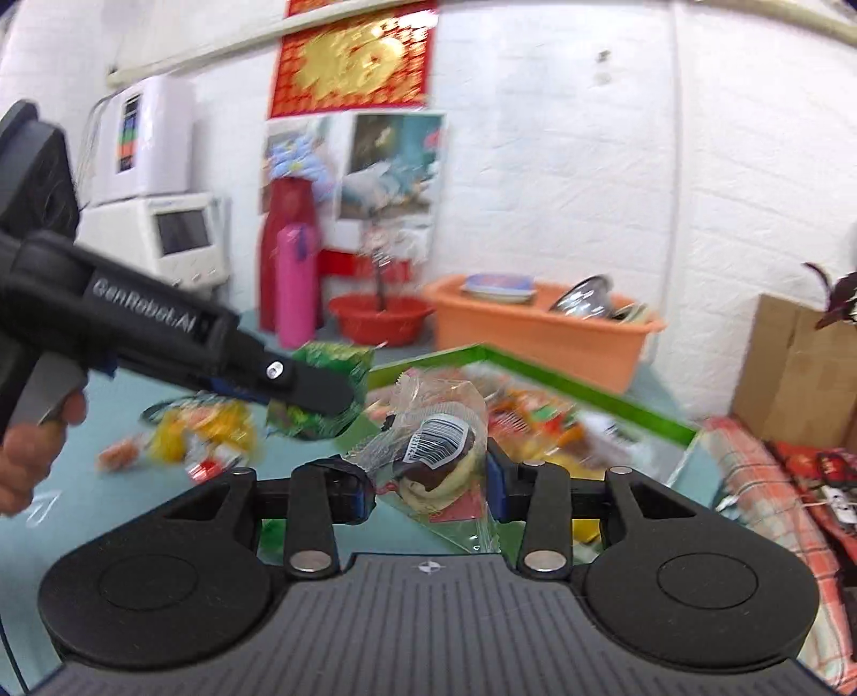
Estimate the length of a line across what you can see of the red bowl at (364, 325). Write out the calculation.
Actual size ≈ 14.0 cm
Edges: (337, 318), (423, 322)
Size in pixels = √((423 - 337)² + (322 - 318)²) = 86 px
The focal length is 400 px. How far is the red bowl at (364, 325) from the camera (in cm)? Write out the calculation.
Distance = focal length · actual size / size in pixels = 400 · 14.0 / 86 = 65.1 cm
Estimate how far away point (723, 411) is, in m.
0.659
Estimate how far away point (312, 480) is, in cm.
8.4
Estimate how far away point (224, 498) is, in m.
0.080
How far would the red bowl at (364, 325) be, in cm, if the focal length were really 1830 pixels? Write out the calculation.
Distance = focal length · actual size / size in pixels = 1830 · 14.0 / 86 = 297.9 cm
